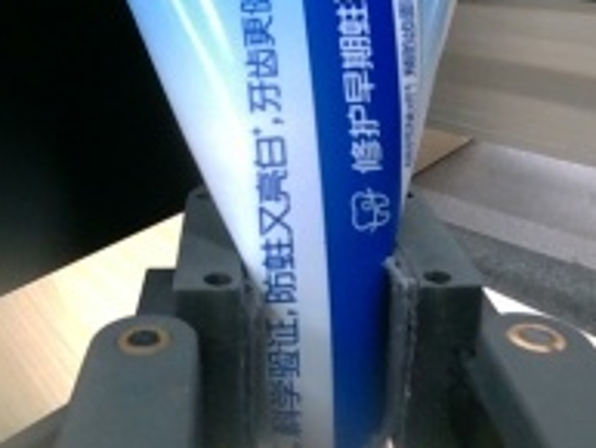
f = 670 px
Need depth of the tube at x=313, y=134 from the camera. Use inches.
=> 3.1 inches
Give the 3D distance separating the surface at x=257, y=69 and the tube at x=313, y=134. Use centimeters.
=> 1.0 centimeters
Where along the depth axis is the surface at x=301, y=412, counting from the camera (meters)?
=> 0.088 meters
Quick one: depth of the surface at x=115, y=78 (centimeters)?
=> 133.2 centimeters
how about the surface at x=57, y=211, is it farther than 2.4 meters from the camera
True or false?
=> false
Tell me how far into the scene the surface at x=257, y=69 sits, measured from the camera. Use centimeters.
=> 7.8 centimeters
